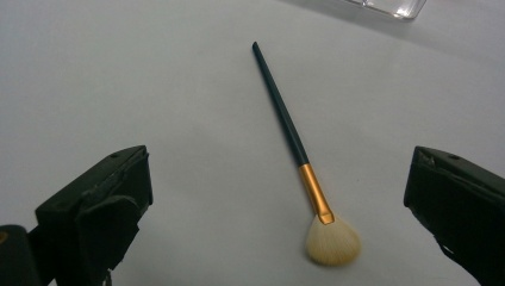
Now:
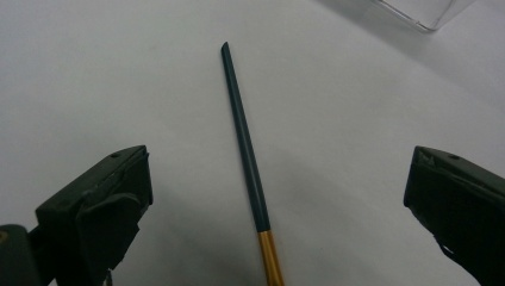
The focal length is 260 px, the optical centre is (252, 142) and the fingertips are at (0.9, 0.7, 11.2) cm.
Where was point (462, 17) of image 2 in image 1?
[431, 10]
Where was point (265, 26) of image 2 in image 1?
[283, 30]
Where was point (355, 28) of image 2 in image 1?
[352, 25]
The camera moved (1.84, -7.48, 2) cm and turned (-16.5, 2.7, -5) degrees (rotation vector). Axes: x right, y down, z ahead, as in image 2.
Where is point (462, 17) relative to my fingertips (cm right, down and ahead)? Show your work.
Match in image 1: (431, 10)
Lens distortion: small
Without the rotation = (431, 10) rotated by (16.5, -2.7, 5) degrees = (464, -76)
Disparity in y = -76 − 17 = -93 px
Pixels from centre = -76 − 142 = -218 px
Depth = (focal length × move down − pixels from centre × move ahead) ÷ disparity = (260 × (-7.48) − (-218) × 2) ÷ (-93) = (-1944.8 − (-436)) ÷ (-93) = -1508.8 ÷ (-93) = 16.2 cm
Right of the camera ≈ 13.3 cm
Down from the camera ≈ -7.8 cm
Offset = (right, down, depth) − fingertips = (13.3, -7.8, 16.2) − (0.9, 0.7, 11.2) = (12.4, -8.5, 5.0) cm
Between the fingers? no
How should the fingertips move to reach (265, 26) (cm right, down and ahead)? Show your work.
Match in image 1: (283, 30)
Lens distortion: small
Without the rotation = (283, 30) rotated by (16.5, -2.7, 5) degrees = (290, -70)
Disparity in y = -70 − 26 = -96 px
Pixels from centre = -70 − 142 = -212 px
Depth = (focal length × move down − pixels from centre × move ahead) ÷ disparity = (260 × (-7.48) − (-212) × 2) ÷ (-96) = (-1944.8 − (-424)) ÷ (-96) = -1520.8 ÷ (-96) = 15.8 cm
Right of the camera = (x − centre x) × depth ÷ focal length = (265 − 252) × 15.8 ÷ 260 = 0.8 cm
Down from the camera = (y − centre y) × depth ÷ focal length = (26 − 142) × 15.8 ÷ 260 = -7.0 cm
Offset = (right, down, depth) − fingertips = (0.8, -7.0, 15.8) − (0.9, 0.7, 11.2) = (-0.1, -7.7, 4.6) cm
Between the fingers? no
